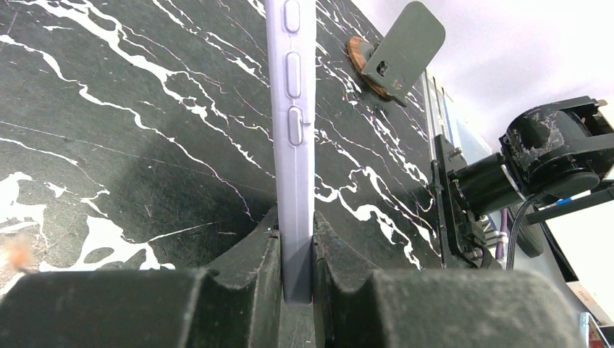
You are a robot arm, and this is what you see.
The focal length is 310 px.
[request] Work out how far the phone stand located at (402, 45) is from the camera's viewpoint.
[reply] 35.3 centimeters.
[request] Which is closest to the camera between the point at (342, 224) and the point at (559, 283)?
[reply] The point at (342, 224).
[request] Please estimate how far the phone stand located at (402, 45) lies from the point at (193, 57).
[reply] 25.2 centimeters.
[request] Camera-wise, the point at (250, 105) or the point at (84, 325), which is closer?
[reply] The point at (84, 325).
